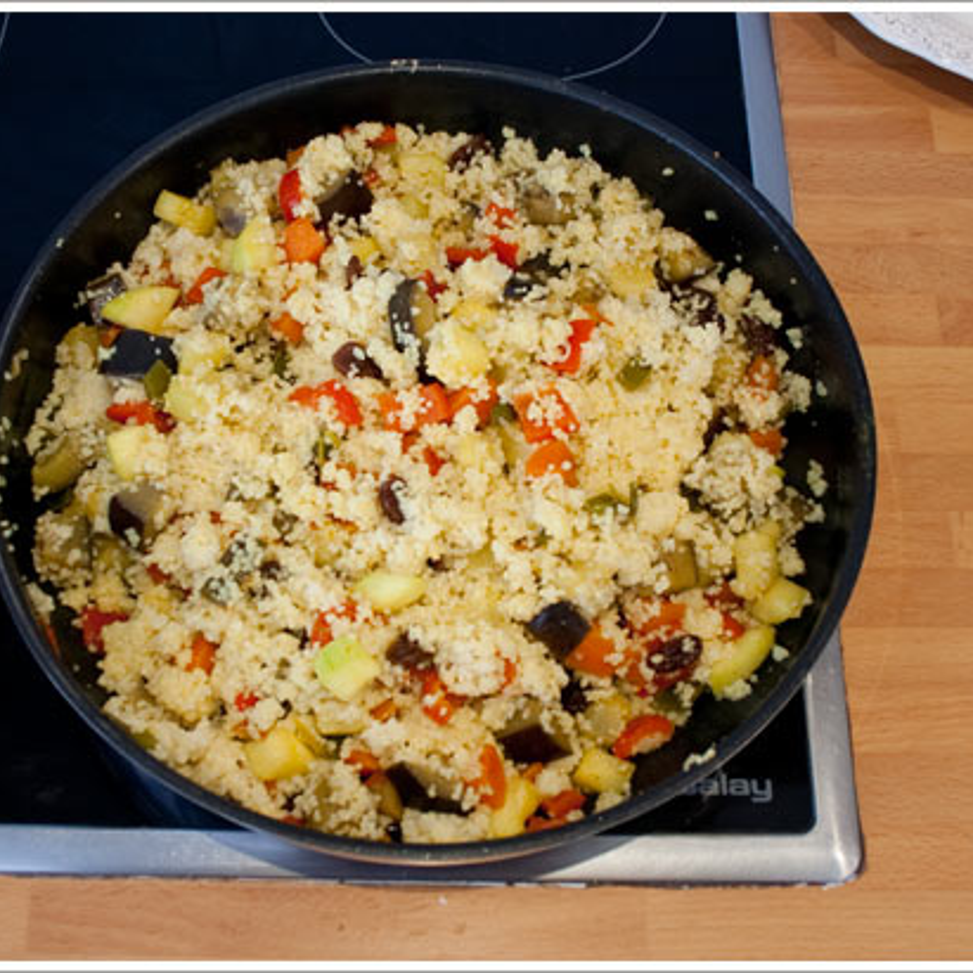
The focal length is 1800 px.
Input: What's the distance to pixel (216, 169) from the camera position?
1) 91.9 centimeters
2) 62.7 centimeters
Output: 2) 62.7 centimeters
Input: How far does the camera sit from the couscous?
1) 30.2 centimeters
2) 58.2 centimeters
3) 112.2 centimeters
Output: 2) 58.2 centimeters
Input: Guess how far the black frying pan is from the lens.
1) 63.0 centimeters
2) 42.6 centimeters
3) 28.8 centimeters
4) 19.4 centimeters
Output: 1) 63.0 centimeters
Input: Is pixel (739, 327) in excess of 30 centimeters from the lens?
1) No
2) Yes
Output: 2) Yes
